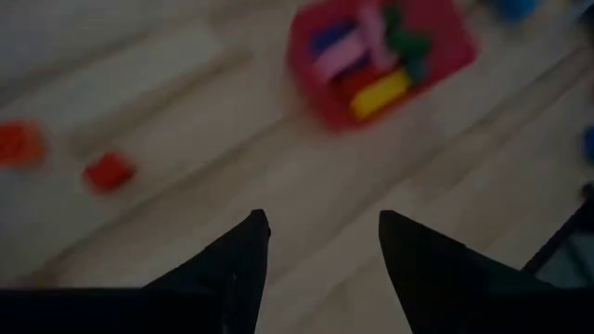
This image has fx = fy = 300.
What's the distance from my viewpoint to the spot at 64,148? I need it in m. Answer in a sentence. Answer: The depth is 0.268 m.
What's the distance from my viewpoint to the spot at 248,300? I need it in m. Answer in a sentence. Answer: The depth is 0.077 m.
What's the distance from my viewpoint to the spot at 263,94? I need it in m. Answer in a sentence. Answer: The depth is 0.322 m.
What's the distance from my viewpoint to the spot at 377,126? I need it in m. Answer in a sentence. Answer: The depth is 0.359 m.
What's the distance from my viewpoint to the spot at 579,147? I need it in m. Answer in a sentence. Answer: The depth is 0.452 m.
